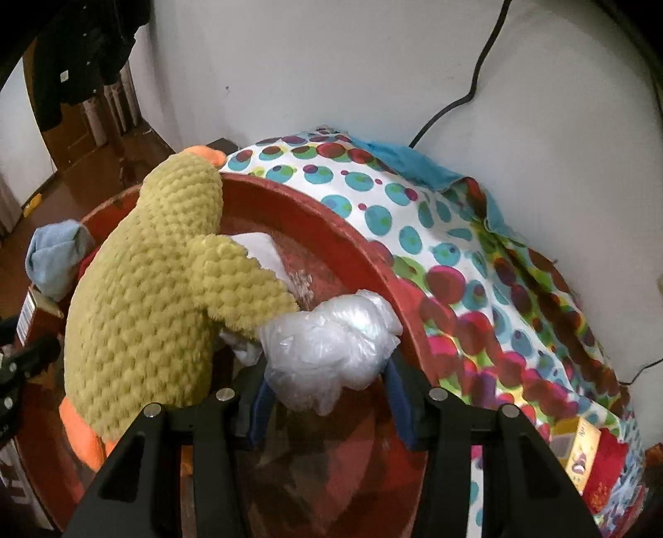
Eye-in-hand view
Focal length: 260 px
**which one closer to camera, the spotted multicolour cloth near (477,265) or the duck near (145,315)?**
duck

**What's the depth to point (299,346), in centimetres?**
9.7

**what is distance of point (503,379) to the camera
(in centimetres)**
14.7

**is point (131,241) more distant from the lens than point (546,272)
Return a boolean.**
false

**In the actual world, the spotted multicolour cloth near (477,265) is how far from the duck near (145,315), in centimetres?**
22.0

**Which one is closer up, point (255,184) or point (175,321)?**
point (175,321)

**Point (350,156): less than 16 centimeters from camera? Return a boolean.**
false

